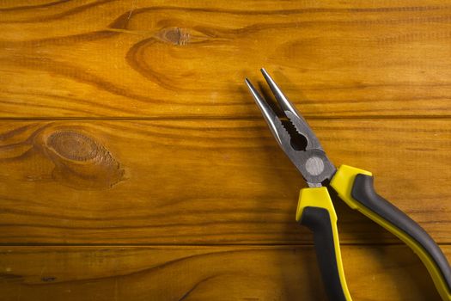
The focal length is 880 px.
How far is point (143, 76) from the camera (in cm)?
55.7
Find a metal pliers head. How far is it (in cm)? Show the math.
Location: (295, 137)
Opposite edges: (246, 78), (326, 183)
Apparent span = sqrt((326 - 246)**2 + (183 - 78)**2) = 132 px
True span ~ 7.8 cm
Distance = focal length * true span / apparent span = 880 * 7.8 / 132 = 52.0 cm
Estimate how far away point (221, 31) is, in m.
0.555
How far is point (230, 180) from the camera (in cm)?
55.3
